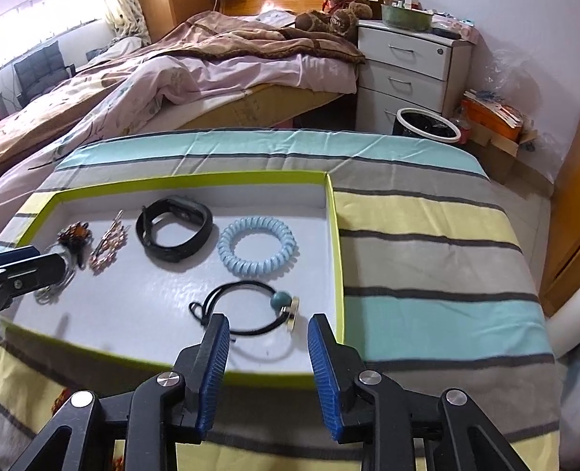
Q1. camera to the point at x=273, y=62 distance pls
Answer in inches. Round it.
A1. 34 inches

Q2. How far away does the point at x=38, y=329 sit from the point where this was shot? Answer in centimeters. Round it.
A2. 16 centimeters

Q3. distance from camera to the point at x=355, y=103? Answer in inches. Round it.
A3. 50 inches

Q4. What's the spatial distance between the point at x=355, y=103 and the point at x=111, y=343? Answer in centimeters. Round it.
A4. 139 centimeters

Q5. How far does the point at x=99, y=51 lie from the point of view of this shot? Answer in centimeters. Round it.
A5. 186 centimeters

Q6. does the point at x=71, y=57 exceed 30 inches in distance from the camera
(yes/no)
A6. yes

